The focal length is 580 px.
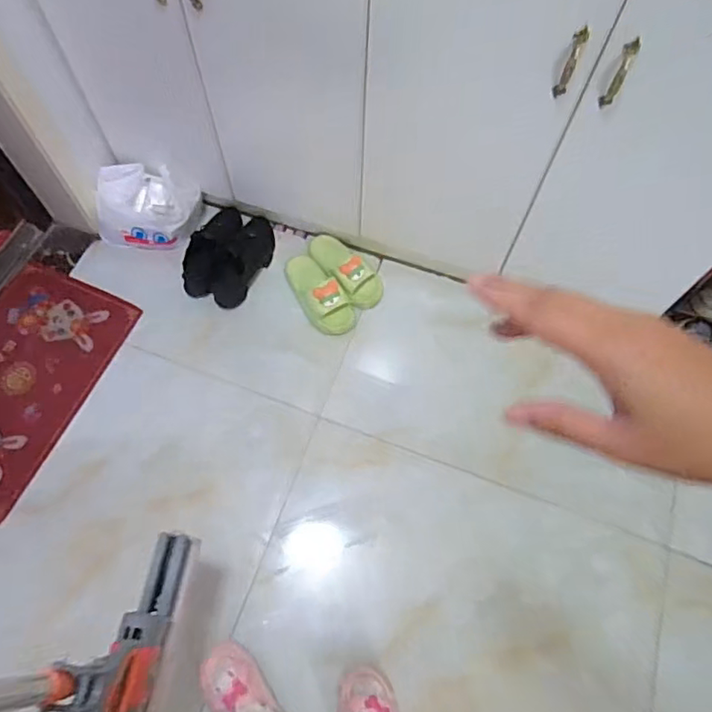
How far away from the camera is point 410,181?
120.7 centimetres

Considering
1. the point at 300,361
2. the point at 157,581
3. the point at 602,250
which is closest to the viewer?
the point at 157,581

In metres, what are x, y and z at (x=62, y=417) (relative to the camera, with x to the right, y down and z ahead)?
(-0.744, 0.152, 1.434)

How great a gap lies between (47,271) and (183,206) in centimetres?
45.7

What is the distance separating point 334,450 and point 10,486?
780 millimetres

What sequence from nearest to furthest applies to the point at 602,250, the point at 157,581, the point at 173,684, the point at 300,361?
the point at 157,581, the point at 173,684, the point at 602,250, the point at 300,361

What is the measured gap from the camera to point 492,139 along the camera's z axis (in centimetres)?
105.3

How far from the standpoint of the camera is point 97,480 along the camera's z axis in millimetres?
1345

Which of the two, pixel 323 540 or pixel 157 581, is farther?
pixel 323 540

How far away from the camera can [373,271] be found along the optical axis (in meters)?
1.55

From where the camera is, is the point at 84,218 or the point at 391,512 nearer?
the point at 391,512

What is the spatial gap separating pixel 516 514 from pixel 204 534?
0.71 meters

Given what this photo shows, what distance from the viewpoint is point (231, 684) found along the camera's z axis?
44.32 inches

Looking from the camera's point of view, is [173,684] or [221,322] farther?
[221,322]

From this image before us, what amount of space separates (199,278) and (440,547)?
36.13 inches

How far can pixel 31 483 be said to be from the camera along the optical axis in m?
1.37

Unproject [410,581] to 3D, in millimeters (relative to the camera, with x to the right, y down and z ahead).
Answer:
(117, 499, 1367)

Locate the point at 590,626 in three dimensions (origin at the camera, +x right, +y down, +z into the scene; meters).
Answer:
(0.498, 0.573, 1.343)

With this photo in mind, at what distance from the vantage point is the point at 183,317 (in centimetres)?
153.2

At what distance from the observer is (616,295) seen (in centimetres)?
139.5

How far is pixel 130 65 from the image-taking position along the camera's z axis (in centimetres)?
135.0

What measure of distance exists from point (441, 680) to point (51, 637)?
0.79 m

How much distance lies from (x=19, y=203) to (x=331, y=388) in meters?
1.06
